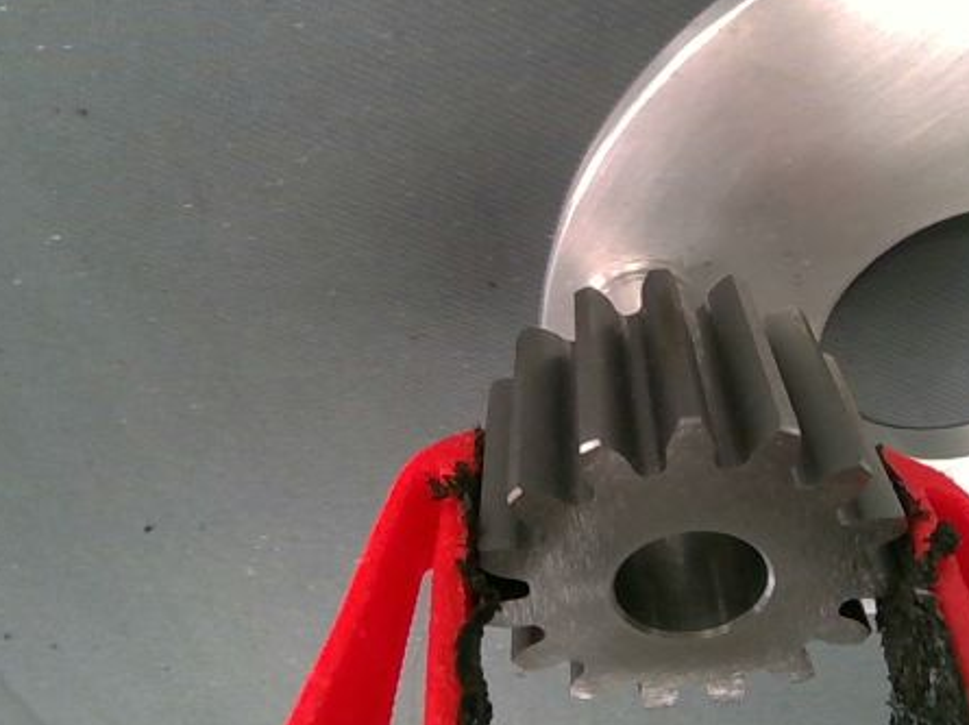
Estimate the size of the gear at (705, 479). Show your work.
Real size ≈ 3.6 cm
Edges: (479, 548), (860, 432)
Size in the image = √((860 − 479)² + (548 − 432)²) = 398 px
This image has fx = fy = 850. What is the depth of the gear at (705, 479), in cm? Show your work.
Depth = focal length × real size ÷ size in the image = 850 × 3.6 ÷ 398 = 7.7 cm
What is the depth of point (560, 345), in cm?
9.4
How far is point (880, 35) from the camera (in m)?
0.106
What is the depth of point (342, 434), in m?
0.147
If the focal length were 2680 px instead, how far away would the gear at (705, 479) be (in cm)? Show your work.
Depth = focal length × real size ÷ size in the image = 2680 × 3.6 ÷ 398 = 24.2 cm
